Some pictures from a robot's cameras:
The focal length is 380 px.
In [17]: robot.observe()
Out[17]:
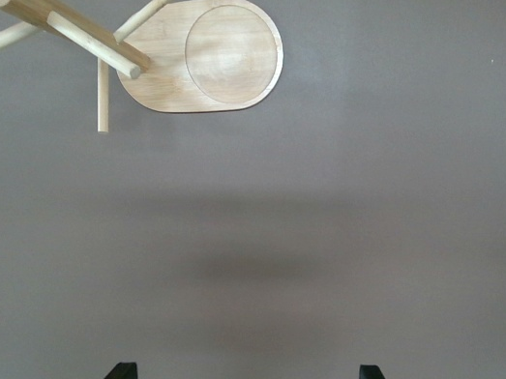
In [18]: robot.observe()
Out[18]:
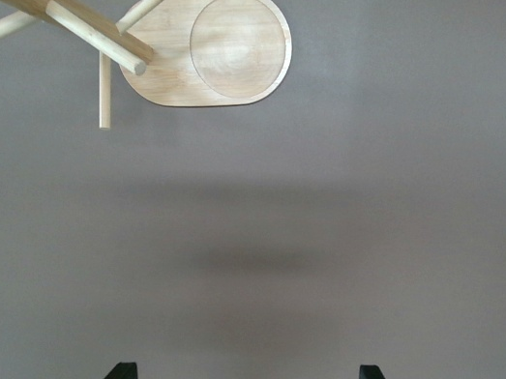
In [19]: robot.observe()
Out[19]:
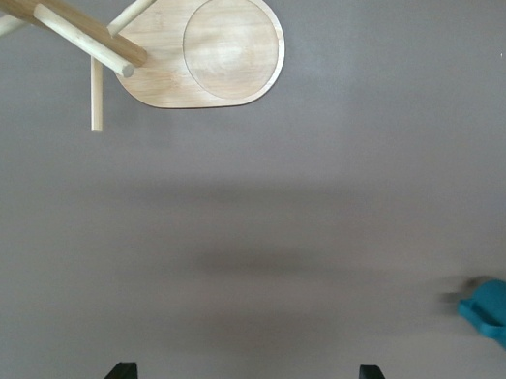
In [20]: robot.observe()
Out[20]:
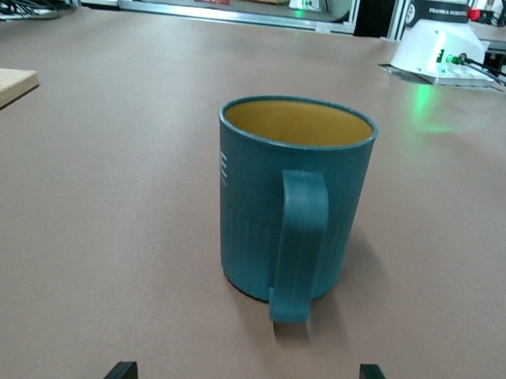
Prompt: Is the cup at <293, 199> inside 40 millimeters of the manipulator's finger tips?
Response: no

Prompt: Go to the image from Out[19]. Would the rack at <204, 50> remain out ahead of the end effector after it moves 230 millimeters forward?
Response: yes

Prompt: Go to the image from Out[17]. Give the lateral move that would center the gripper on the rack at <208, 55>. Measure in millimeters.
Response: My estimate is 75 millimeters to the left.

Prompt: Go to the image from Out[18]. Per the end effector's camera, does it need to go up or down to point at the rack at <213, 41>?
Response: Up in the wrist-cam view.

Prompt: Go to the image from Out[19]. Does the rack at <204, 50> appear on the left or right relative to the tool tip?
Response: It's left for the rack at <204, 50>.

